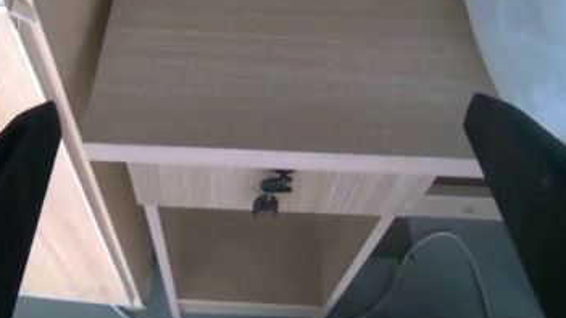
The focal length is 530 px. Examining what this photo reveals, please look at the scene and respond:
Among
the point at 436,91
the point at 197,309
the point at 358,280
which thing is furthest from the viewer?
the point at 358,280

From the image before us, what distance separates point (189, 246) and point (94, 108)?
0.604m

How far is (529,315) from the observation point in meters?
1.147

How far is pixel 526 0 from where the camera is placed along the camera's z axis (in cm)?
41.7

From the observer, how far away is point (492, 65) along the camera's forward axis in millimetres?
472

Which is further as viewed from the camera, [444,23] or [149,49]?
[444,23]

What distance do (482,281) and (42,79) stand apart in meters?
1.007

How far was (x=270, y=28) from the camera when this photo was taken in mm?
515

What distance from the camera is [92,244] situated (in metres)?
0.713

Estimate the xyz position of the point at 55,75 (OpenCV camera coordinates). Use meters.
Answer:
(-0.196, -0.071, 0.436)

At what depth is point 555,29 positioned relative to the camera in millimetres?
405

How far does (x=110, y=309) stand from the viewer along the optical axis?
40.44 inches

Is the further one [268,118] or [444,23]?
[444,23]

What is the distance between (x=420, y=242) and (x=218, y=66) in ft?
2.737

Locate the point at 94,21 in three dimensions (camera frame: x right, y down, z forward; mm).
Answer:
(-191, -137, 515)

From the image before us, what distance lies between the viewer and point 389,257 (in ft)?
3.830

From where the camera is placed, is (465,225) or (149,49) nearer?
(149,49)

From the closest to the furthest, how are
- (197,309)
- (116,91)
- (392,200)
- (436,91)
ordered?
(116,91)
(436,91)
(392,200)
(197,309)

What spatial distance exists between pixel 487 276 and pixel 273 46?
2.845 feet

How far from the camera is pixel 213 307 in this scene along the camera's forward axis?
99.3 cm

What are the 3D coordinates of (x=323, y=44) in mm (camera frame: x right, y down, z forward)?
(35, -107, 512)

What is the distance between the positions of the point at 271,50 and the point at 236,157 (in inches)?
4.63

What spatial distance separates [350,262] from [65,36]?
1.630 ft
